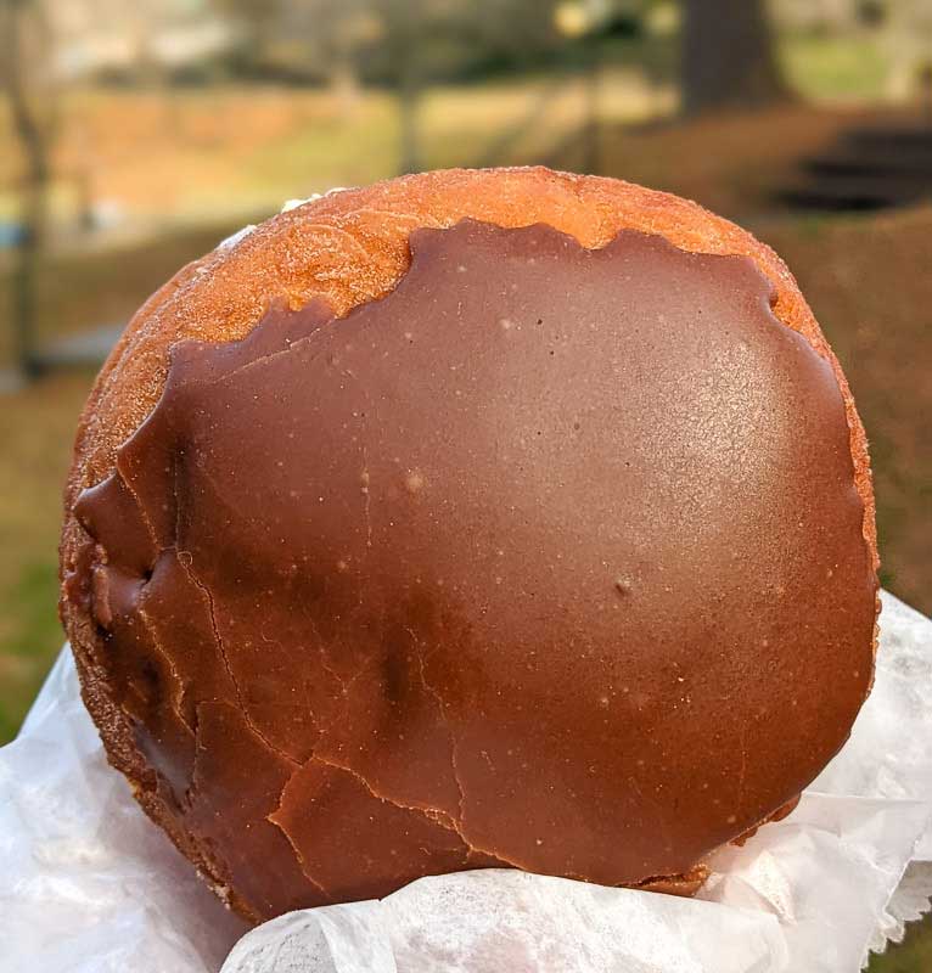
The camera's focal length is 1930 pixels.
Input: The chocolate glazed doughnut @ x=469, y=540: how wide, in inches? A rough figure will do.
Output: 4
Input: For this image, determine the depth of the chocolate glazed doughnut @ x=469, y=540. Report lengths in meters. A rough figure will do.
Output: 0.21
